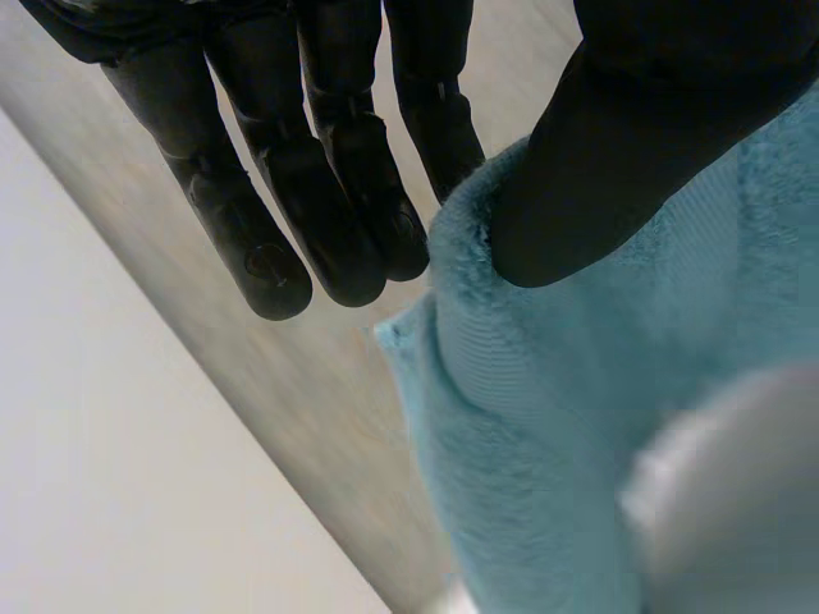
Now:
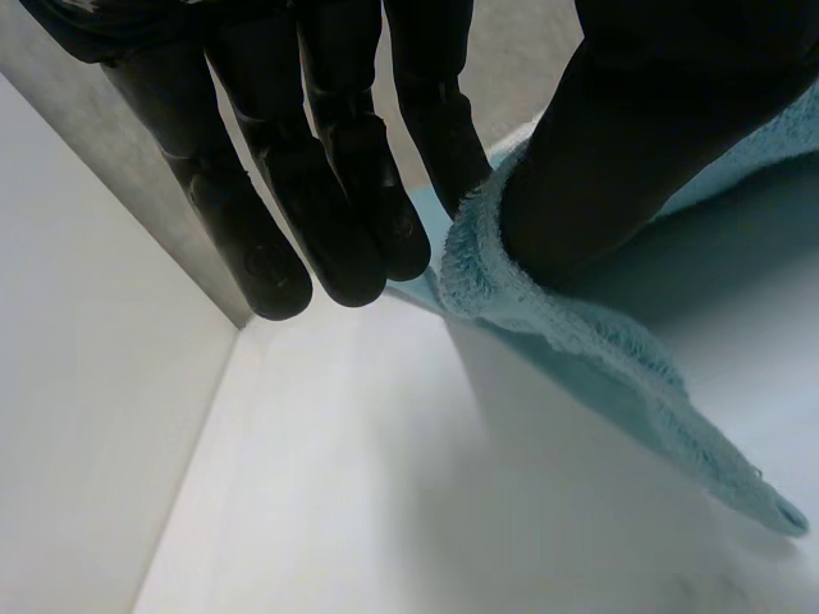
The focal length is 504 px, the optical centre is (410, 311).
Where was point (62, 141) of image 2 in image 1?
[251, 436]
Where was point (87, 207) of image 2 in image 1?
[269, 513]
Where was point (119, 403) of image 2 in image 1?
out of view
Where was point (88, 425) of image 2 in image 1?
out of view
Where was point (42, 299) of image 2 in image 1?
out of view
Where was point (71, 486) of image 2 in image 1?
out of view
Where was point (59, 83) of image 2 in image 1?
[254, 382]
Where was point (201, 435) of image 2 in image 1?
out of view
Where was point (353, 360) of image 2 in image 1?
out of view
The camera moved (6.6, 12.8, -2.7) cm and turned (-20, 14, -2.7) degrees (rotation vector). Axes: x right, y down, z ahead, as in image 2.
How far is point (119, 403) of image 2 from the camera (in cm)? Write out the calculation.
Match in image 1: out of view, so can't triangulate
Estimated depth ≈ 40.1 cm
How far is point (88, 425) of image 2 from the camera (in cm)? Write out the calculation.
Match in image 1: out of view, so can't triangulate
Estimated depth ≈ 36.4 cm
